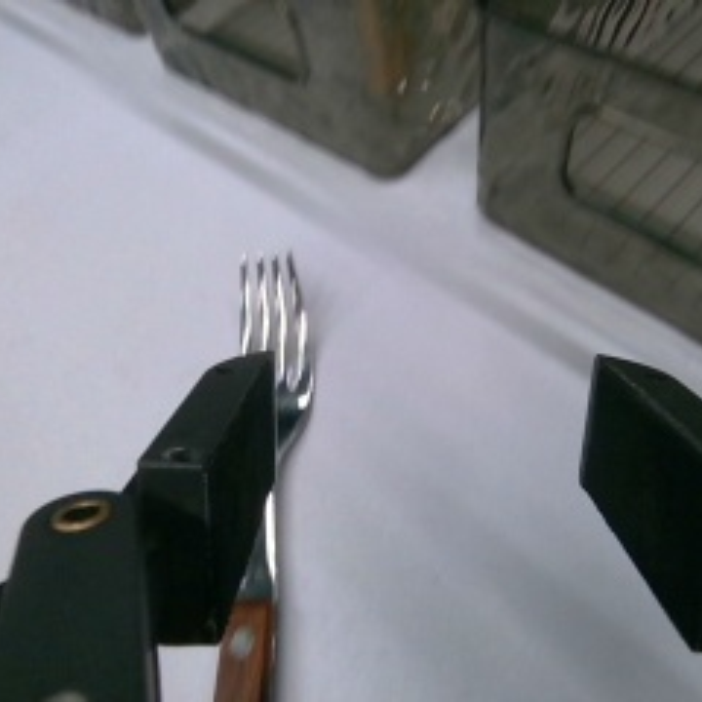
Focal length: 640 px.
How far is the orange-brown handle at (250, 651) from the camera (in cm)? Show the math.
True span ~ 1.4 cm
Edges: (219, 648), (274, 654)
Span in the image = sqrt((274 - 219)**2 + (654 - 648)**2) = 55 px
Distance = focal length * true span / span in the image = 640 * 1.4 / 55 = 16.3 cm
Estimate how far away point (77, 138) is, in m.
0.284
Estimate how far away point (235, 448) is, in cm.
8.2
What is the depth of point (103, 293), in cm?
23.2
